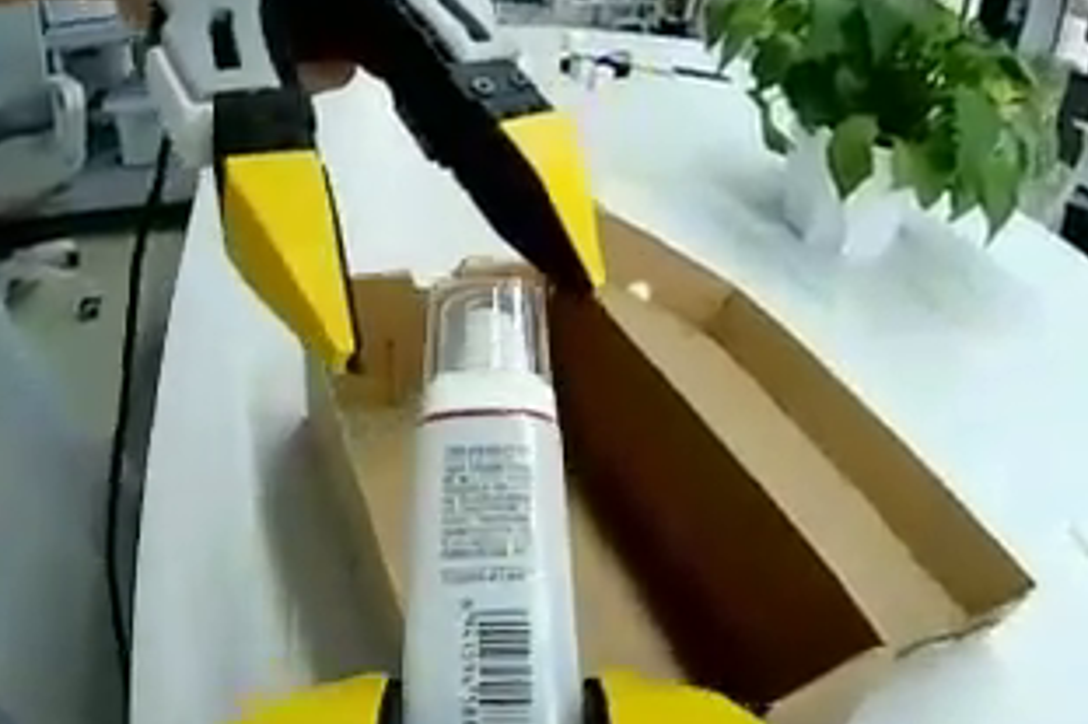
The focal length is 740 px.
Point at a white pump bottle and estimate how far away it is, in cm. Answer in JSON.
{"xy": [491, 564], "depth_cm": 11.8}
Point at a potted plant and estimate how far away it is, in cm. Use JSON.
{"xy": [904, 75], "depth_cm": 55.1}
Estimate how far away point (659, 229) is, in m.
0.704
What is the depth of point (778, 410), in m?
0.445
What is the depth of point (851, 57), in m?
0.561
